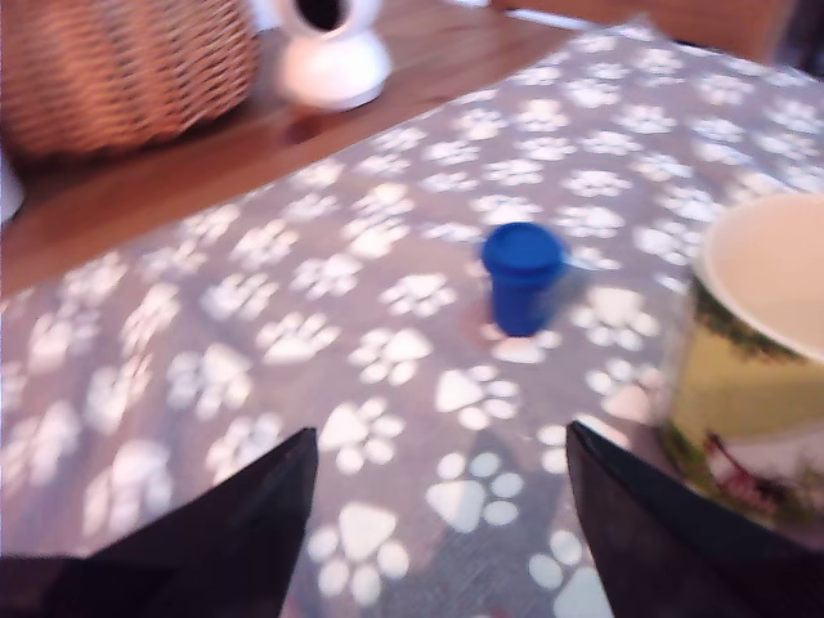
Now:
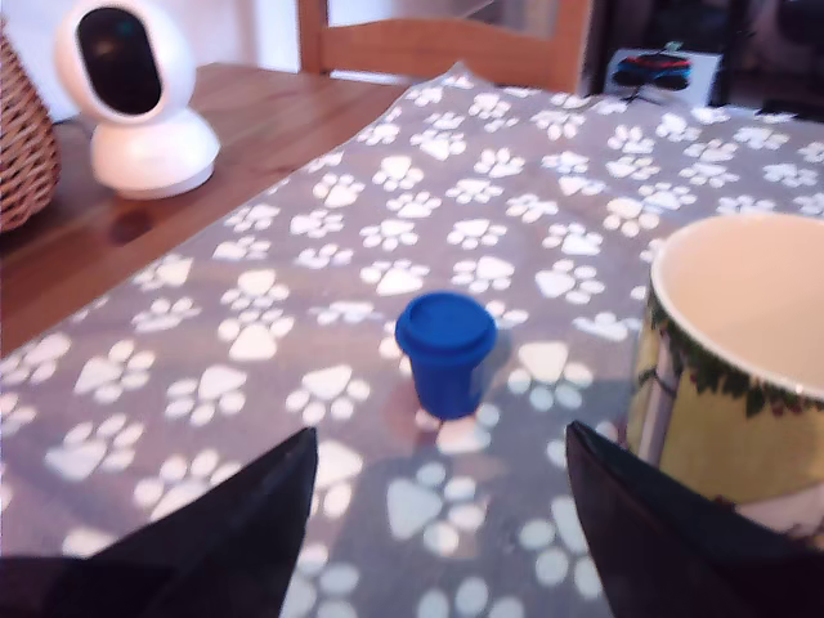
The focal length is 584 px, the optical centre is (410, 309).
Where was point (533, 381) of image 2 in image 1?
[601, 321]
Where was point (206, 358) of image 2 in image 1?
[334, 246]
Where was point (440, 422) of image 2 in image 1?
[506, 336]
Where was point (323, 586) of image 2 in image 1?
[375, 428]
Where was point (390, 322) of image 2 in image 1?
hidden
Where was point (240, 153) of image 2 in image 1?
[407, 79]
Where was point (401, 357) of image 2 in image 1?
[488, 276]
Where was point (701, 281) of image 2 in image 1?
[767, 253]
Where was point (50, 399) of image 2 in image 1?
[218, 251]
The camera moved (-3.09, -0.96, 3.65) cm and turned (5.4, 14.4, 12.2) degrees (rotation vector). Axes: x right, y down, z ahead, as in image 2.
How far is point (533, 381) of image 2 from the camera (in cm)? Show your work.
Same point in image 1: (601, 321)
Lens distortion: small
Corrected for the turn = (601, 321) rotated by (-5.4, -14.4, -12.2) degrees = (453, 351)
Parallax in x = 453 - 533 = -80 px
Pixels from centre = 453 - 410 = 43 px
Depth = (focal length * move right - pixels from centre * move ahead) / parallax = (584 * (-3.09) - 43 * 3.65) / (-80) = (-1804.56 - 156.95) / (-80) = -1961.51 / (-80) = 24.5 cm
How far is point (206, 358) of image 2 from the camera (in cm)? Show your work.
Same point in image 1: (334, 246)
Lens distortion: small
Corrected for the turn = (334, 246) rotated by (-5.4, -14.4, -12.2) degrees = (171, 334)
Parallax in x = 171 - 206 = -35 px
Pixels from centre = 171 - 410 = -239 px
Depth = (focal length * move right - pixels from centre * move ahead) / parallax = (584 * (-3.09) - (-239) * 3.65) / (-35) = (-1804.56 - (-872.35)) / (-35) = -932.21 / (-35) = 26.6 cm
